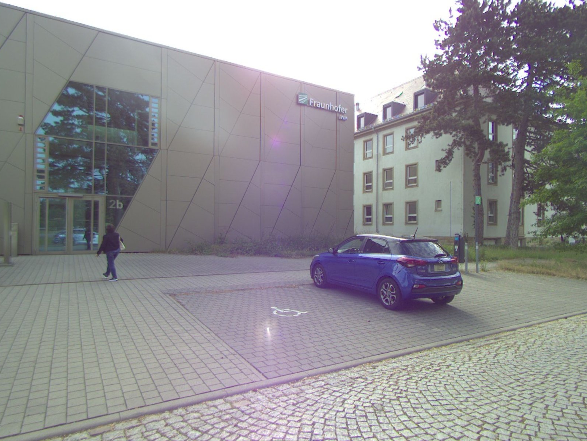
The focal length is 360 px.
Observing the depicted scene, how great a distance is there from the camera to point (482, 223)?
32136 millimetres

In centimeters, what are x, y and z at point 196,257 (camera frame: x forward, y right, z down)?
(1442, -391, 145)

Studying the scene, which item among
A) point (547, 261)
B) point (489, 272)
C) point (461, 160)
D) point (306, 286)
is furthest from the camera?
point (461, 160)

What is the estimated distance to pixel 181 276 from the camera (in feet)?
32.9

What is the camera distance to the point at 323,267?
944 cm

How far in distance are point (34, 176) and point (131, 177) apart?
31.3m

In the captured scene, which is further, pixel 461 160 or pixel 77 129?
pixel 77 129

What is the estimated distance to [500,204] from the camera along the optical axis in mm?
33696

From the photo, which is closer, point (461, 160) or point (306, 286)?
point (306, 286)

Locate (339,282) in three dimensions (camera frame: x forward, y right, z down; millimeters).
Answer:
(9013, 1126, 1469)

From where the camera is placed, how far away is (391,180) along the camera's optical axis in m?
36.8

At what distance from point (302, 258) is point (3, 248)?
10.7m

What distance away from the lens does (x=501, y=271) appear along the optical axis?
1368cm

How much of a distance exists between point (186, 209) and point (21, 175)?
23.0 feet

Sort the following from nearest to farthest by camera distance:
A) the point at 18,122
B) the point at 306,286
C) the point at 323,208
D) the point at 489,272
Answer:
the point at 306,286 → the point at 489,272 → the point at 18,122 → the point at 323,208

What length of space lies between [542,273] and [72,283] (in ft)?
49.4

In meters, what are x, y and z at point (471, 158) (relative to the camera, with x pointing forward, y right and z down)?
(26.74, 12.87, -4.29)

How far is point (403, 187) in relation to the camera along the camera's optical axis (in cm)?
3564

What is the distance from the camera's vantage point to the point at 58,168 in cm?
3595

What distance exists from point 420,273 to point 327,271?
263cm

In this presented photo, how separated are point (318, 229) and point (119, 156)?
2513 cm

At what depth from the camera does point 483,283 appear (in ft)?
35.3

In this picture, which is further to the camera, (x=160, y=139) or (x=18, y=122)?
(x=160, y=139)
